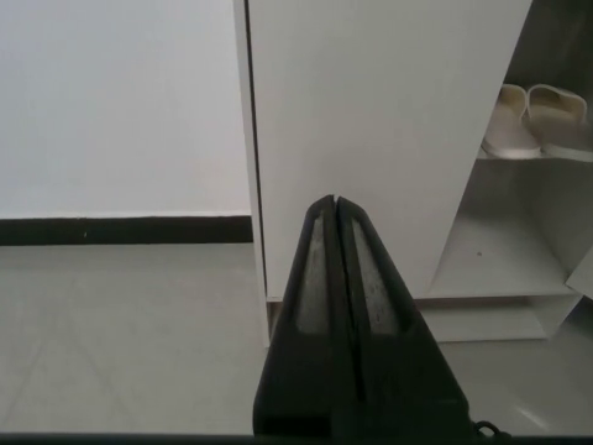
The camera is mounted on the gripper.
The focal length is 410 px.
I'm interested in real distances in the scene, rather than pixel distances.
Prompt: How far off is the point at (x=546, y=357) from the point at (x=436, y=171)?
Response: Looks like 52.2 centimeters.

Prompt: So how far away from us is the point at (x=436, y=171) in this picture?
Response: Roughly 51.4 centimeters from the viewpoint.

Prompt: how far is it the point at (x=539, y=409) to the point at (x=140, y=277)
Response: Roughly 82.9 centimeters in a straight line.

